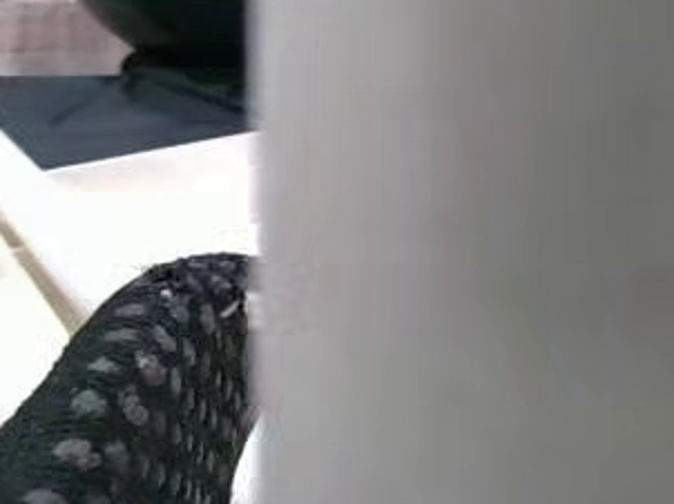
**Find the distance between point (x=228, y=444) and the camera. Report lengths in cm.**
8.0 cm

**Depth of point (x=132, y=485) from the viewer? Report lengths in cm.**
6.7 cm

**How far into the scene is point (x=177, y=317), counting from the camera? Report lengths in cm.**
7.8 cm

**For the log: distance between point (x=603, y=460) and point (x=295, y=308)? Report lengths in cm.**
2.5 cm

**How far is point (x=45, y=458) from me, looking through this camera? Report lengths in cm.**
6.4 cm

